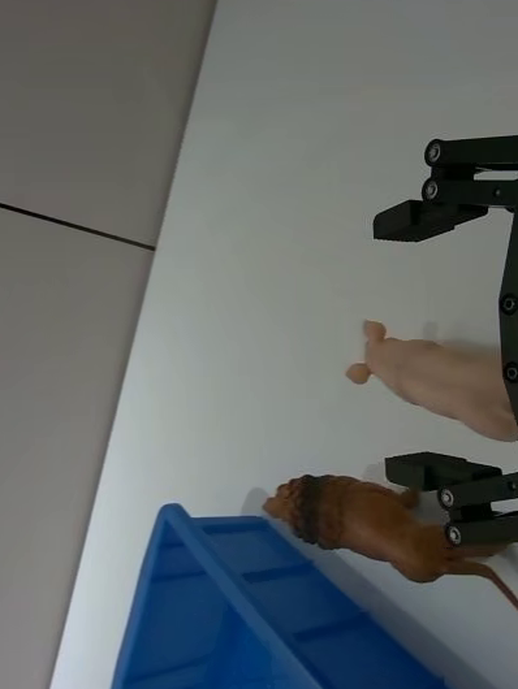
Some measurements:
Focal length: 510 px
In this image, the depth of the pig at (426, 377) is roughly 21.4 cm.
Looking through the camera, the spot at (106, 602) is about 50.9 cm away.
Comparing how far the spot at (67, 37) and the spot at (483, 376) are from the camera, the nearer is the spot at (483, 376).
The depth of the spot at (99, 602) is 51.9 cm.
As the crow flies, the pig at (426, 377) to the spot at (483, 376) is 2.3 cm.
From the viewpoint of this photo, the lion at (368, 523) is 21.4 cm away.
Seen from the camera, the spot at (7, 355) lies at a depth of 49.5 cm.
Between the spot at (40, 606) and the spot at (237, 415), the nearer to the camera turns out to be the spot at (237, 415).
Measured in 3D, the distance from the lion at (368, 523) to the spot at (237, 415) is 18.5 cm.
